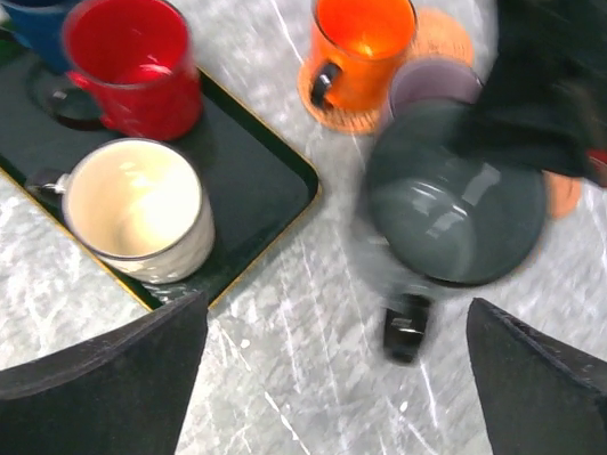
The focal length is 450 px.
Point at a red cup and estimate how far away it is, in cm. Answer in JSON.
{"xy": [128, 62], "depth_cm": 38.0}
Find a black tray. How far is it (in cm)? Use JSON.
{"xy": [253, 170], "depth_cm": 40.7}
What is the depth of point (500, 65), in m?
0.16
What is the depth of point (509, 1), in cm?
13.3
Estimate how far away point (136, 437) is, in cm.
10.1
